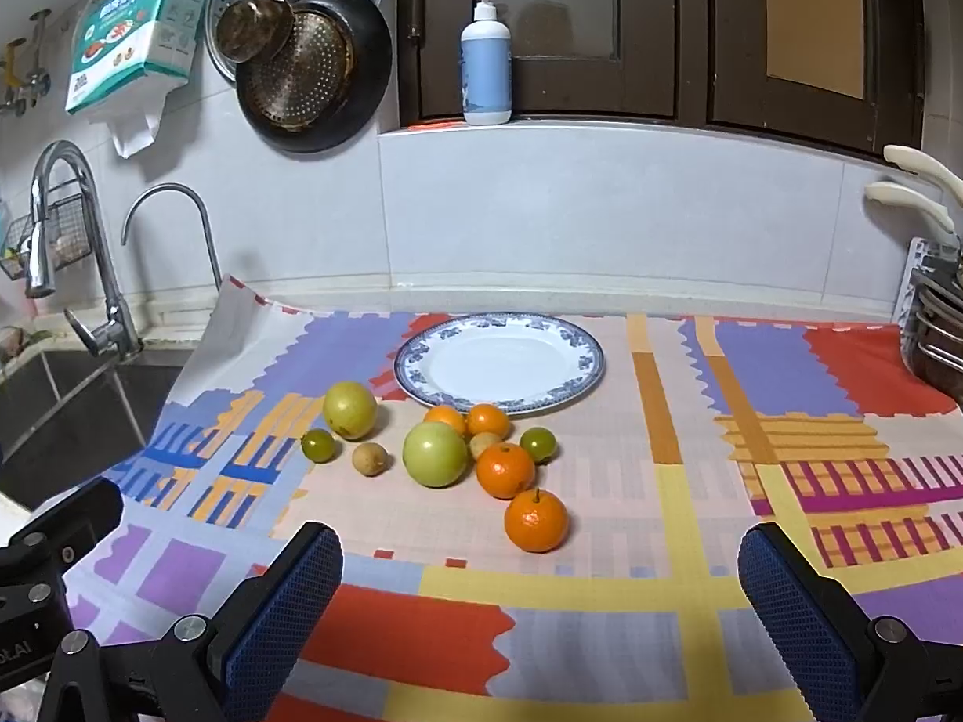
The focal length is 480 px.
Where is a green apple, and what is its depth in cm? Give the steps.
Pixel: (436, 452)
Edges: (410, 431), (458, 478)
Size in the image = √((458 − 410)² + (478 − 431)²) = 67 px
Actual size ≈ 5.0 cm
Distance = focal length × actual size ÷ size in the image = 480 × 5.0 ÷ 67 = 35.8 cm
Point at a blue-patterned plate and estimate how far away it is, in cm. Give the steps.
Pixel: (523, 363)
Edges: (397, 354), (603, 371)
Size in the image = √((603 − 397)² + (371 − 354)²) = 207 px
Actual size ≈ 22.1 cm
Distance = focal length × actual size ÷ size in the image = 480 × 22.1 ÷ 207 = 51.2 cm
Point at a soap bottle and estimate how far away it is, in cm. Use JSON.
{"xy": [483, 42], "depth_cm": 45.5}
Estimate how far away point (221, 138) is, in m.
0.510
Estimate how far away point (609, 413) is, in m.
0.438
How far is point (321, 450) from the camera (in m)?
0.366
